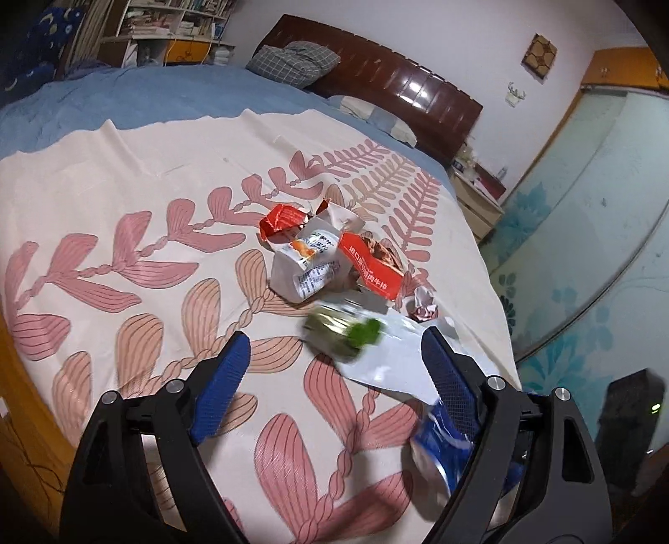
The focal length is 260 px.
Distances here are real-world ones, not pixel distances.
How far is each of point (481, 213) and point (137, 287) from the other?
194.7cm

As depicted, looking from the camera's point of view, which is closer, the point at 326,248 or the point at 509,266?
the point at 326,248

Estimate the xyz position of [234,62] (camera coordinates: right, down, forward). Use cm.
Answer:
(-90.4, -186.7, 164.2)

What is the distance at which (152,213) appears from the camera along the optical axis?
0.736ft

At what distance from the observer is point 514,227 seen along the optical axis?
1.51 m

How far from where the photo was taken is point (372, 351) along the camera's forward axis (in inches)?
8.01

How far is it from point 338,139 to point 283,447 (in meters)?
0.86

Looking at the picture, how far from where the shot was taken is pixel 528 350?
0.89 meters

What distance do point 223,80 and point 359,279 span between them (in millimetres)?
1237

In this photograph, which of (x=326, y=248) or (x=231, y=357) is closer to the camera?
(x=231, y=357)

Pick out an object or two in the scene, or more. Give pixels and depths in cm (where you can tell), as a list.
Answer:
- nightstand (477, 196): 156.1 cm
- crumpled paper ball (425, 305): 29.3 cm
- leaf-patterned bedspread (125, 176): 23.5 cm
- glass sliding door (586, 209)
- dark box (627, 423)
- dark wooden headboard (397, 87): 150.5 cm

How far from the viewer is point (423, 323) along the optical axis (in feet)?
0.92

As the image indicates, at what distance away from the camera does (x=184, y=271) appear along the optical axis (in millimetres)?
201

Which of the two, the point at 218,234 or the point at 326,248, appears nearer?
the point at 326,248

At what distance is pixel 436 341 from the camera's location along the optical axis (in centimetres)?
9.8

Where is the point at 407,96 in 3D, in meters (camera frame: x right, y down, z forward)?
(0.536, -1.255, 1.519)

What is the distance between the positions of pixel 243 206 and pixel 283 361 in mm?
218

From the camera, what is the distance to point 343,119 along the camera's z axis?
1142 mm
